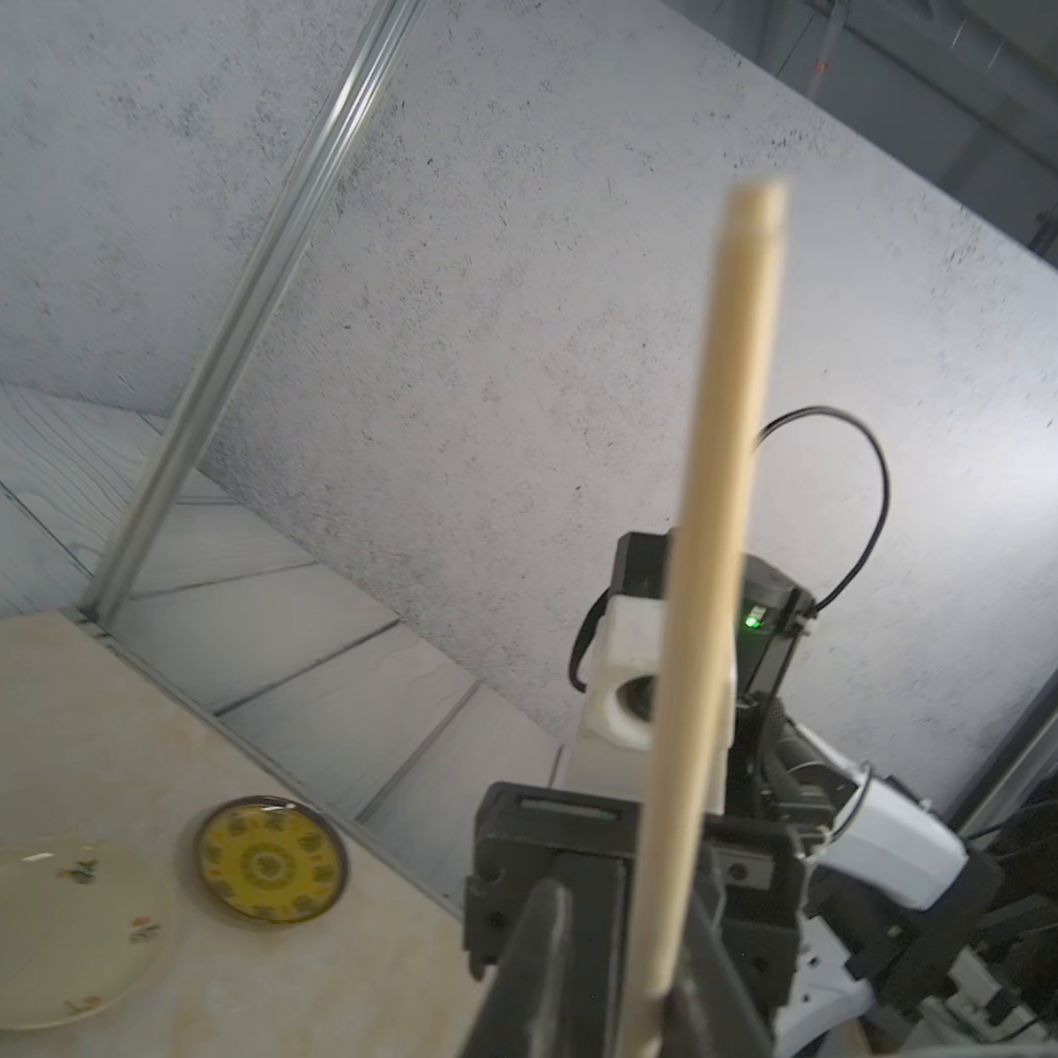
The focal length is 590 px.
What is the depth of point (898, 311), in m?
0.644
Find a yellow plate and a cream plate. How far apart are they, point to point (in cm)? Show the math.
Yellow plate: at (271, 859), depth ≈ 59.2 cm
Cream plate: at (44, 929), depth ≈ 43.6 cm
Offset in the image plane ≈ 8.8 cm
Depth offset = 59.2 − 43.6 = 15.6 cm
Straight-line distance = √(offset in the image plane² + depth offset²) = √(8.8² + 15.6²) = 17.9 cm
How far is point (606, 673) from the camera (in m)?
0.131
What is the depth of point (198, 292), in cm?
66.6
